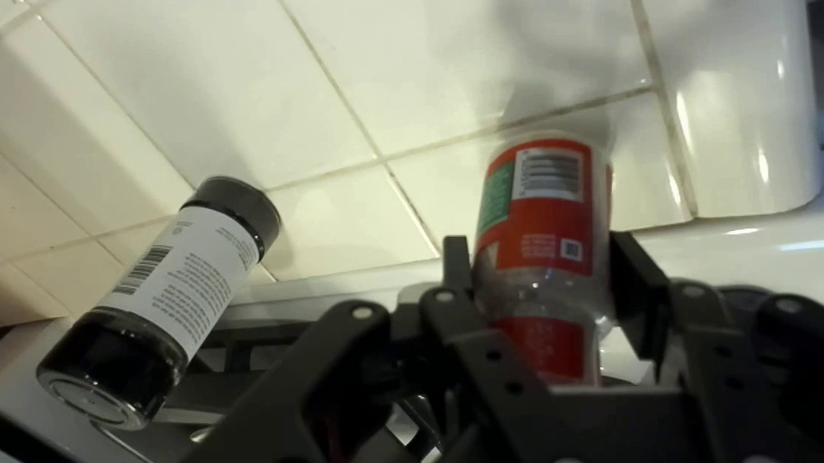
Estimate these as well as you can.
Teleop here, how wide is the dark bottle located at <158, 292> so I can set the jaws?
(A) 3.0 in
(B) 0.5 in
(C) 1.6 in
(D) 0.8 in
C
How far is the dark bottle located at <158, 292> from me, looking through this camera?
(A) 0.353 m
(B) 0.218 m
B
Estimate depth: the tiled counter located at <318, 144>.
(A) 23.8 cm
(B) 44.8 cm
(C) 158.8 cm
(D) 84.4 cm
A
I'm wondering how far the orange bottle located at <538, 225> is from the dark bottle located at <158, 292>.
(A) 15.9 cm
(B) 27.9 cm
A
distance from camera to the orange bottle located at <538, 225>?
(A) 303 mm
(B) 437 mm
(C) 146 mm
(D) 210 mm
C
